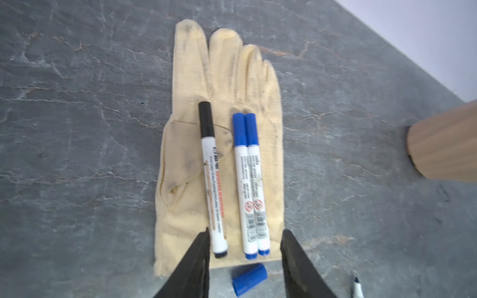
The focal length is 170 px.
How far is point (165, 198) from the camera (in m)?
0.15
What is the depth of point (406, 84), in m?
0.38
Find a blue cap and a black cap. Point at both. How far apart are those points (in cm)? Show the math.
Blue cap: pixel (250, 121), depth: about 18.5 cm
Black cap: pixel (204, 104), depth: about 16.8 cm
Difference in the image plane: about 4.9 cm
Depth difference = 18.5 - 16.8 = 1.7 cm
Straight-line distance = sqrt(difference in the image plane^2 + depth difference^2) = sqrt(4.9^2 + 1.7^2) = 5.2 cm
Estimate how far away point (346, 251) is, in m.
0.23
